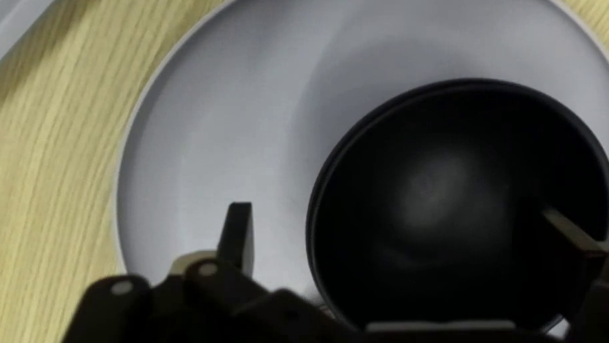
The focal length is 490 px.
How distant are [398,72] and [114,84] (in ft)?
0.448

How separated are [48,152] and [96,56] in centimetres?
5.6

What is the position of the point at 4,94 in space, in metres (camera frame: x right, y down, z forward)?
(-0.145, -0.037, 0.231)

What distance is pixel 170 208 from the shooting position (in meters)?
0.250

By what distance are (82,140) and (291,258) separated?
4.88 inches

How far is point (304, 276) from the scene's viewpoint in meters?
0.270

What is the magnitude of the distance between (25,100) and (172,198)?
0.085 metres

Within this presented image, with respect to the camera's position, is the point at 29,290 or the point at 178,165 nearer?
the point at 178,165

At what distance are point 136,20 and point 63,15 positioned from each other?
0.033 meters

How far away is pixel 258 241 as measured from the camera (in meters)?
0.261

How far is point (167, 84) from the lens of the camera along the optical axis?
8.79 inches

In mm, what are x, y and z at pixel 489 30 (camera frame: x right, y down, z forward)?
(85, -65, 226)

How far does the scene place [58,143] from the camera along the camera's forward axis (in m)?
0.241

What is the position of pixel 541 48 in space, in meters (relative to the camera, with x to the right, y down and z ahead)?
(0.110, -0.057, 0.228)

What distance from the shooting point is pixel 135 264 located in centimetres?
25.2

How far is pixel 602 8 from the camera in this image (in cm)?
23.1

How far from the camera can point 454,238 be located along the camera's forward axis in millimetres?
250

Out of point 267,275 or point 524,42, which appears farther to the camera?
point 267,275

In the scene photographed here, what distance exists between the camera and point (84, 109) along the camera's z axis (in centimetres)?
23.5

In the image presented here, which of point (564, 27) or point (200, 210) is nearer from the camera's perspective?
point (564, 27)

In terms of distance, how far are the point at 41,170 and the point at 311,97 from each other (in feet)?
0.468
